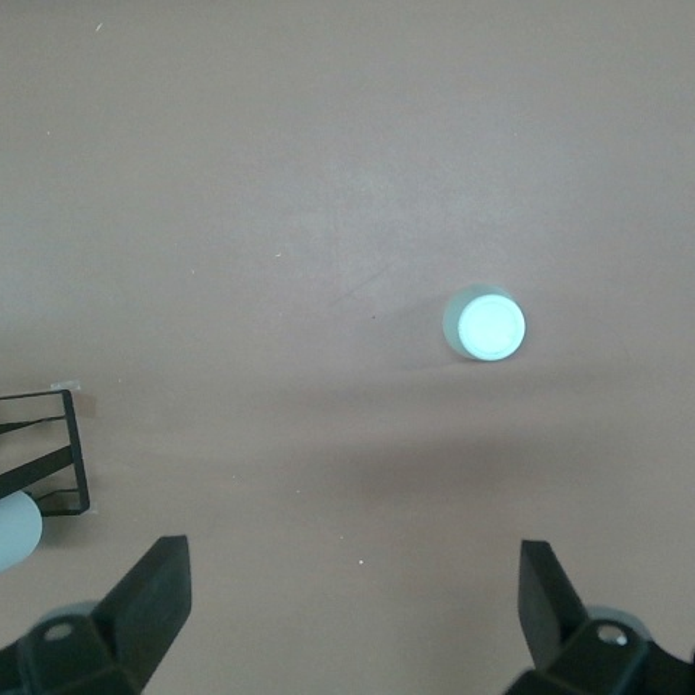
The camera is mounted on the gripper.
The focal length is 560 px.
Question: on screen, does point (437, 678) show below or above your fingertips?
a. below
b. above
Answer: a

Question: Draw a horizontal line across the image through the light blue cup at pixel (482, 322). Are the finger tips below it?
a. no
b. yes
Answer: b

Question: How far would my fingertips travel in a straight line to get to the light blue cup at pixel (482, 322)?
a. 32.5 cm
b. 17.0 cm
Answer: a

